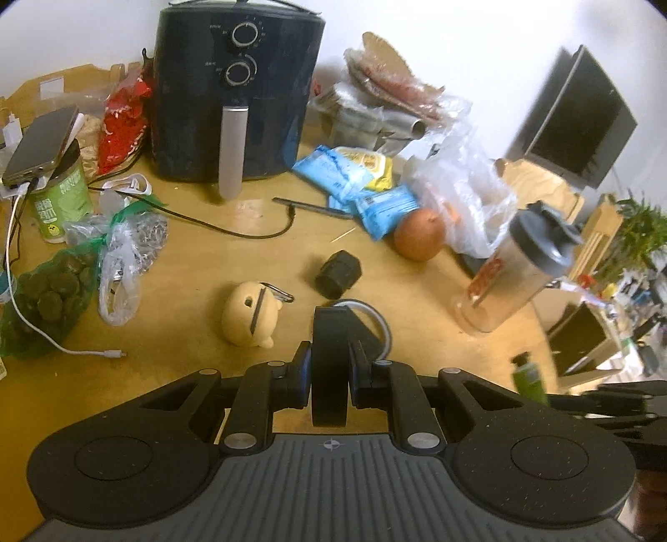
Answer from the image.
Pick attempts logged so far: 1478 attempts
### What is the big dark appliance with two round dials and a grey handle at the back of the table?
An air fryer

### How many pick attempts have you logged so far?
I have logged 1478 pick attempts so far.

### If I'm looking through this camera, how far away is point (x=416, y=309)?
318 millimeters.

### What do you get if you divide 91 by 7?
13

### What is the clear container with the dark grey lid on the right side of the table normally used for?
It is normally used for holding and carrying a drink.

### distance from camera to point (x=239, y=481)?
52 millimeters.

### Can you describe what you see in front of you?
I see a cluttered wooden table holding a kitchen appliance, plastic bags, blue packets, cables and a small yellow figure with a clip. My black gripper is at the bottom of the view. A dark screen stands out against the pale wall on the right, with a plant and more clutter below it.

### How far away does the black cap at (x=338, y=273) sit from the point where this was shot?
278 millimeters.

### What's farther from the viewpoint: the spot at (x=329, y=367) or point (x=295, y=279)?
Point (x=295, y=279).

